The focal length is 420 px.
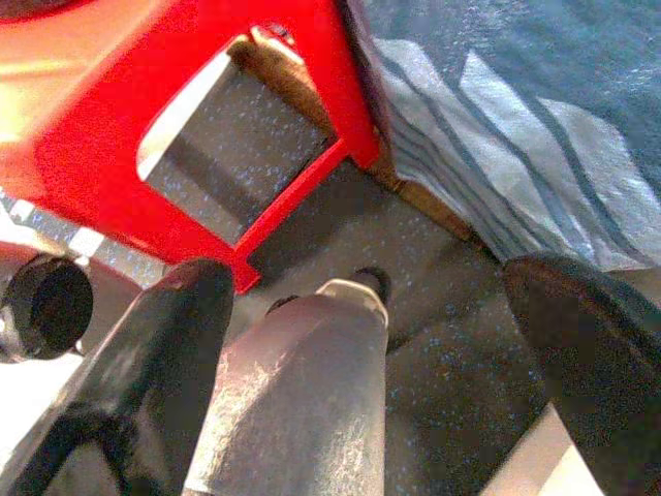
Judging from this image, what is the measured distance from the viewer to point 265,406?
0.376 feet

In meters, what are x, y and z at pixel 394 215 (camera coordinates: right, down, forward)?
(0.094, -0.042, 0.617)

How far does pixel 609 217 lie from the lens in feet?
0.90

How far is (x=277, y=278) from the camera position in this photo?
640 mm

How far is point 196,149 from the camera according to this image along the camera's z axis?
67.8 cm

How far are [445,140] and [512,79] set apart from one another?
119 millimetres

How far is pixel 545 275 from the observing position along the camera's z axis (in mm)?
84

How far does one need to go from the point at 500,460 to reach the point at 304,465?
1.903 feet

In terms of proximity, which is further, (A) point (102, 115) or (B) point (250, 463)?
(A) point (102, 115)

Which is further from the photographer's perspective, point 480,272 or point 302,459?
point 480,272

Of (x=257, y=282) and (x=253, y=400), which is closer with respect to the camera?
(x=253, y=400)

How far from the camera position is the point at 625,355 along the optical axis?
6.4cm

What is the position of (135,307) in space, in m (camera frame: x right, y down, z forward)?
(-0.032, 0.011, 0.069)

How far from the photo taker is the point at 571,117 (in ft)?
0.76

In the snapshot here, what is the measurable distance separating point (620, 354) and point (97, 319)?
429 millimetres

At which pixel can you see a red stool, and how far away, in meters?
[187, 114], 0.684 meters

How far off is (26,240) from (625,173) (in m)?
0.43

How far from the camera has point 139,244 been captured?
0.38 meters
